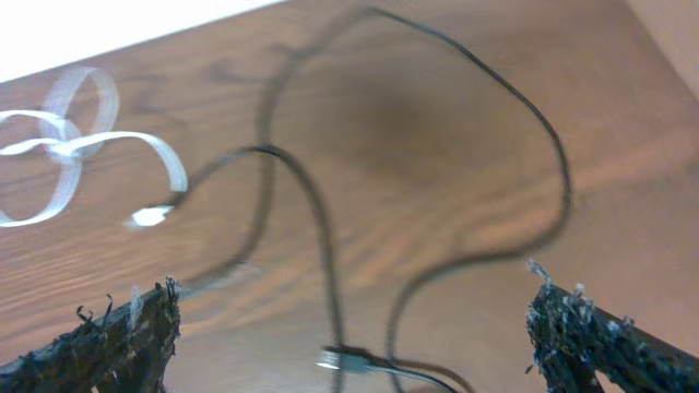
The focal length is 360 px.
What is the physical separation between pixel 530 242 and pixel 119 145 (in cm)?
43.0

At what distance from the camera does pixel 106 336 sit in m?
0.074

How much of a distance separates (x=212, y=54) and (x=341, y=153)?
199mm

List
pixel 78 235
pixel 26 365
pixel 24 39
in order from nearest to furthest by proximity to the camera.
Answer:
pixel 26 365, pixel 78 235, pixel 24 39

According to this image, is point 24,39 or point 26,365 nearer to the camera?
point 26,365

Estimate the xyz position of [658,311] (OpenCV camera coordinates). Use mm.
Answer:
(263, 99, 296)

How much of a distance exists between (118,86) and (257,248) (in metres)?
0.260

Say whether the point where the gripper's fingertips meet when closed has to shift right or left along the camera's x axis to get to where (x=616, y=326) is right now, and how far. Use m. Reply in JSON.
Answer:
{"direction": "right", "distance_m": 0.051}

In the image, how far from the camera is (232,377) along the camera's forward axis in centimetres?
30.6

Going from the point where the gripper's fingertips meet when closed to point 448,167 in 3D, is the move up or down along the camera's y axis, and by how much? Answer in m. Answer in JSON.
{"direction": "up", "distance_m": 0.062}

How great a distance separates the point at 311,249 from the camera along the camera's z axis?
0.334 meters

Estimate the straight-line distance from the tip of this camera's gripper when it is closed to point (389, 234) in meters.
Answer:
0.242

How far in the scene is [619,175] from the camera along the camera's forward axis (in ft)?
1.092

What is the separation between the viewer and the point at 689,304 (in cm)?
29.6

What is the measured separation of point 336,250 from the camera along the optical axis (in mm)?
332

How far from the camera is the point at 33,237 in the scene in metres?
0.358

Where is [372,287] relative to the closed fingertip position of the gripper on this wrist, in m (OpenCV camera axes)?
(0.024, 0.049, 0.225)

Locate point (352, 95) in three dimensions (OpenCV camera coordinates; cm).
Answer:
(0.7, -10.7, 38.0)

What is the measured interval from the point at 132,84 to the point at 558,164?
1.531 ft

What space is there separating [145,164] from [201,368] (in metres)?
0.214

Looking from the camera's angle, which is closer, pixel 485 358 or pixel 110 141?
pixel 485 358

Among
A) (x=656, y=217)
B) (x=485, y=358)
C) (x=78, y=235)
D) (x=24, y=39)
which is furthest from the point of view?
(x=24, y=39)

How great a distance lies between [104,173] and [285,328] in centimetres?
25.5

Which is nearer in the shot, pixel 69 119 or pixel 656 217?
pixel 656 217

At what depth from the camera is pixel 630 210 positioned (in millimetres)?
323

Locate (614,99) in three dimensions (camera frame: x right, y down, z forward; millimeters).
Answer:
(272, -97, 356)

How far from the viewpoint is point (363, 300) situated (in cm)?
31.7
